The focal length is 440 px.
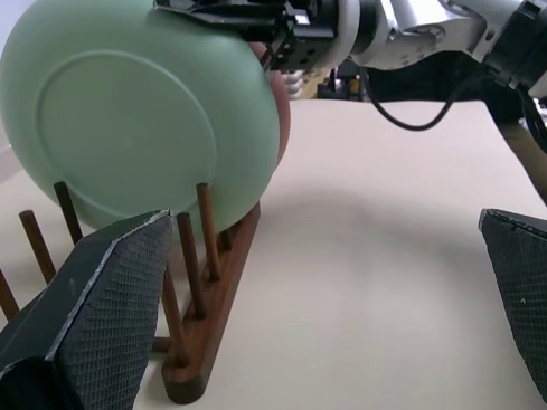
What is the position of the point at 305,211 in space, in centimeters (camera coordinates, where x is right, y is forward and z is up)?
(3.1, 41.5, -0.7)

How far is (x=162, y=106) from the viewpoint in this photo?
26.5cm

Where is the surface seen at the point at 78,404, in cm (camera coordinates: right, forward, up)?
(-2.7, 6.2, -2.8)

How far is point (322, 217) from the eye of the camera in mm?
405

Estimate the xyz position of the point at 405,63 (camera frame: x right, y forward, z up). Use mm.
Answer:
(99, 321, 107)

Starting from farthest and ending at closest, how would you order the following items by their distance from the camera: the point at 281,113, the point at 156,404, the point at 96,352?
the point at 281,113 → the point at 156,404 → the point at 96,352

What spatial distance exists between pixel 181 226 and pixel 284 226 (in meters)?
0.143

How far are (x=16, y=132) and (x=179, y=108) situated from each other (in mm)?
117

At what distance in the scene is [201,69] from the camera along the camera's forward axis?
25.3 cm

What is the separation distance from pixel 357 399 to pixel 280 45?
0.720ft

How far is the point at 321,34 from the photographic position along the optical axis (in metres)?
0.281

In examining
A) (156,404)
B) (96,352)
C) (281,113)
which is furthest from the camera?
(281,113)

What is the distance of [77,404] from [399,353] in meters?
0.239

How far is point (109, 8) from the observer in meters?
0.244

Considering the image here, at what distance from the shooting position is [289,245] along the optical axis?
1.218 feet

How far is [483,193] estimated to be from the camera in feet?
1.376

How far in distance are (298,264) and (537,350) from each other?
10.73 inches

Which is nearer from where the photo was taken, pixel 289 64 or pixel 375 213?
pixel 289 64

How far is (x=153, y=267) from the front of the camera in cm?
9.2

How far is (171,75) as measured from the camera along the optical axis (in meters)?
0.254

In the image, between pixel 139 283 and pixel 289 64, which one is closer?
pixel 139 283

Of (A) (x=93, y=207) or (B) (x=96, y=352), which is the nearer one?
(B) (x=96, y=352)

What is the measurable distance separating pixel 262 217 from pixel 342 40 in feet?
0.598
